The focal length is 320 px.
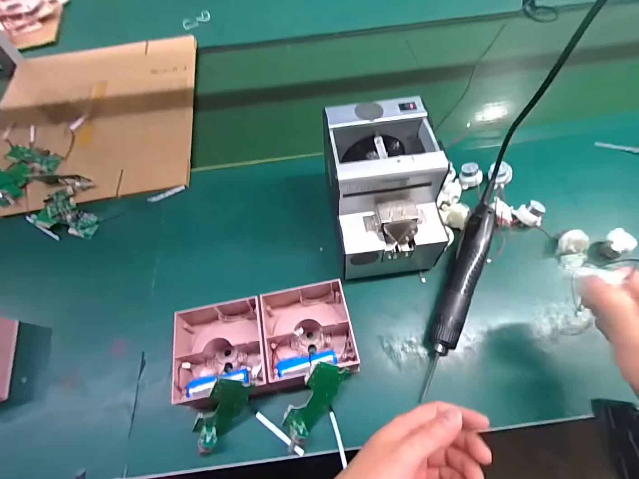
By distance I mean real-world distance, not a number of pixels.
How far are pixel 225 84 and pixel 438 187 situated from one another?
526mm

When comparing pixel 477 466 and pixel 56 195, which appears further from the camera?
pixel 56 195

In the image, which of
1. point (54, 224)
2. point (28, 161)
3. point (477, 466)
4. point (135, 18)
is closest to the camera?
point (477, 466)

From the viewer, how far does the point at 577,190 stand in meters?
0.700

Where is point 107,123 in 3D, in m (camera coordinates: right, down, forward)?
(-0.417, -0.228, 0.637)

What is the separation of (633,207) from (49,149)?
1109 mm

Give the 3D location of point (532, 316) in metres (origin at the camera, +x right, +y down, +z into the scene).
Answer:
(0.273, 0.099, 0.414)

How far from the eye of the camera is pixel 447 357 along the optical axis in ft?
1.284

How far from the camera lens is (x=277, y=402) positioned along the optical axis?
384 mm

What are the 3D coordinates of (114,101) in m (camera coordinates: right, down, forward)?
(-0.424, -0.286, 0.671)

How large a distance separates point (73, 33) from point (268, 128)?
592 mm

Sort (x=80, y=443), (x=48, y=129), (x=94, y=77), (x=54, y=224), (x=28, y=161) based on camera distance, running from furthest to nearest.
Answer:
(x=94, y=77), (x=48, y=129), (x=28, y=161), (x=54, y=224), (x=80, y=443)

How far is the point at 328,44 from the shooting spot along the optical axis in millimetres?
783

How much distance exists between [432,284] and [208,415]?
12.45 inches

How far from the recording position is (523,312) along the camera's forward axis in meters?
0.422

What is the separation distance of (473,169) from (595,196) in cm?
39.1

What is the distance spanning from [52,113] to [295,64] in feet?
1.693

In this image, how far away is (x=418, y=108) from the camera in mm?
396

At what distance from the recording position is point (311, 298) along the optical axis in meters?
0.423

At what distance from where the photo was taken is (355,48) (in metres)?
0.794

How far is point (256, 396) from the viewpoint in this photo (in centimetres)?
37.4

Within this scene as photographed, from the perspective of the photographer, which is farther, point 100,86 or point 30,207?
point 100,86
